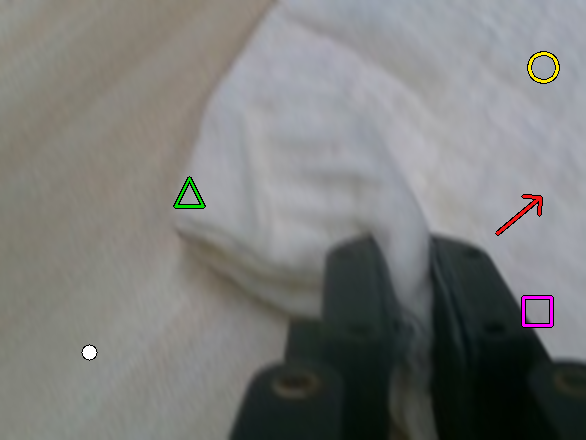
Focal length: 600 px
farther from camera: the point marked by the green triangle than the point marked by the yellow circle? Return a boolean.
false
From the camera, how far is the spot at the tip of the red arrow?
roughly 0.125 m
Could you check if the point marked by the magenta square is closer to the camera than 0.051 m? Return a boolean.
false
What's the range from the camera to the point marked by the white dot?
roughly 0.104 m
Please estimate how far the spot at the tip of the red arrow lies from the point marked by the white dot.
roughly 0.095 m
